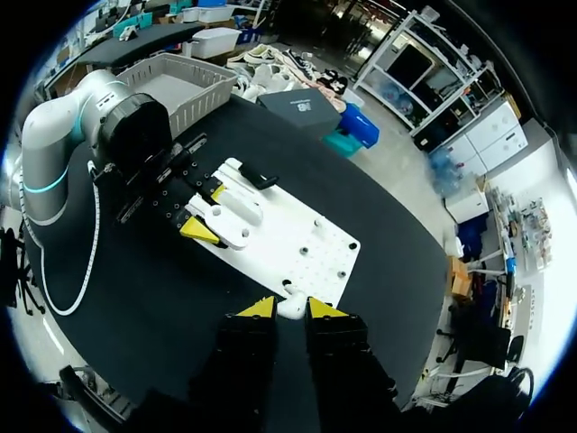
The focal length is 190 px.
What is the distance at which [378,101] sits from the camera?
2369 mm

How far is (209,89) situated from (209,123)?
83mm

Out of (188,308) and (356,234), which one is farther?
(356,234)

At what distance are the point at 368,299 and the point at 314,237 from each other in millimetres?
167

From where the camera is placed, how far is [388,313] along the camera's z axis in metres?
0.338

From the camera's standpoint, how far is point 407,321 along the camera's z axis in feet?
1.146

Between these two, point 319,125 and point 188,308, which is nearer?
point 188,308

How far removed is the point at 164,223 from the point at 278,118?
0.345m

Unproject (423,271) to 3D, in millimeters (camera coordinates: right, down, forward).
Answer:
(351, 122, 413)

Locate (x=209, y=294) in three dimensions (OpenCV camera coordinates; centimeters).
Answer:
(-12.3, 10.1, 25.0)

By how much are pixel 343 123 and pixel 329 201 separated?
104.1 cm

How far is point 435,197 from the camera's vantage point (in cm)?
201.6

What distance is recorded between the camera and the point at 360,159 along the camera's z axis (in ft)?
5.373

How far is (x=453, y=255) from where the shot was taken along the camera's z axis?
158.5 cm

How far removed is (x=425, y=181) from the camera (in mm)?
2030

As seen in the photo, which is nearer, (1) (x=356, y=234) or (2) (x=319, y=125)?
(1) (x=356, y=234)

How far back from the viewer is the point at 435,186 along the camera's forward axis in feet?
6.784

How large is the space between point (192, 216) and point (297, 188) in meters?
0.233

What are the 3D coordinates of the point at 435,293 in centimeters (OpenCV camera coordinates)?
(41.0, 19.3, 40.9)

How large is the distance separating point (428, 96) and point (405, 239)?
289.4cm

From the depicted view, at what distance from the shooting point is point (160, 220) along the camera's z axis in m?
0.255

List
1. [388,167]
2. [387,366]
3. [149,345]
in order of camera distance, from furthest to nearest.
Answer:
[388,167], [387,366], [149,345]

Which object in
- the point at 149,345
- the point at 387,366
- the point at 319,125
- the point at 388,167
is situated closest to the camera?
the point at 149,345
